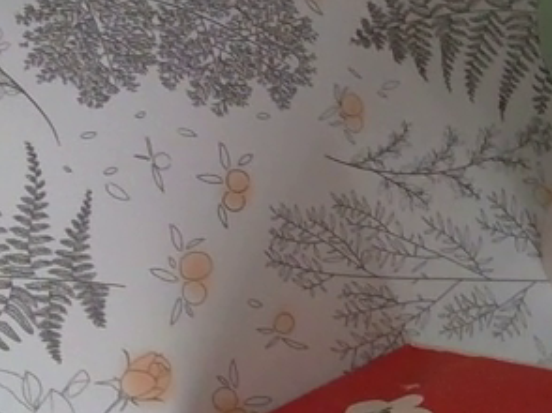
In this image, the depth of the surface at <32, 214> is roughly 0.26 m.
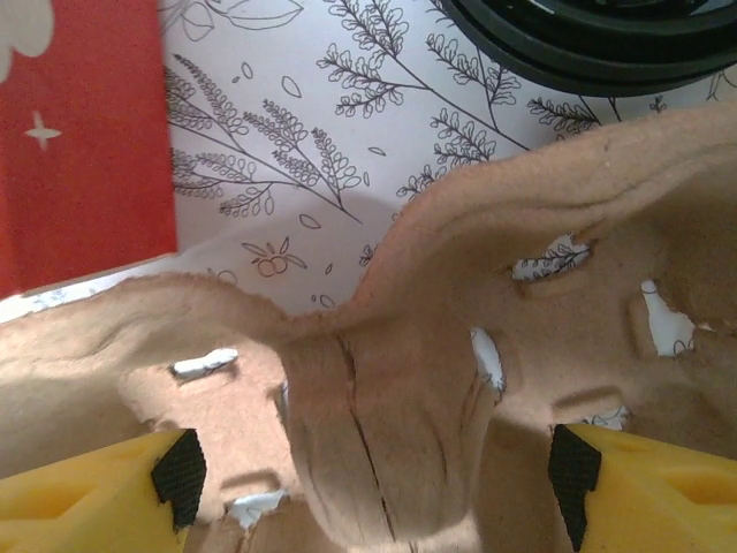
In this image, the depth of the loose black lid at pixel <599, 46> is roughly 0.09 m.
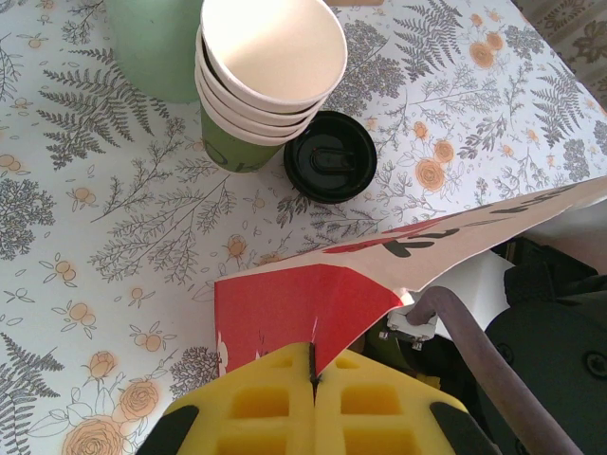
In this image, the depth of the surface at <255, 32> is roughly 0.21 m.
